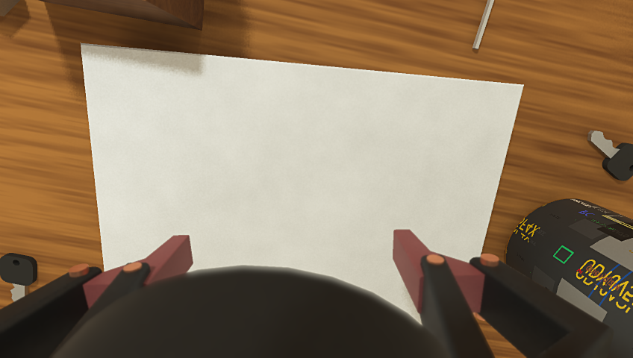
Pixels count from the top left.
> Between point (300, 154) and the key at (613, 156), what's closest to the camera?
point (300, 154)
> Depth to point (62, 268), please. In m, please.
0.200
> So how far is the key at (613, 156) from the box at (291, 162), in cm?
18.4
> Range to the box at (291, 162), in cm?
15.3
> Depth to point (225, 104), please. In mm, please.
145
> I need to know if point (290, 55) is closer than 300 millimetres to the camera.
Yes
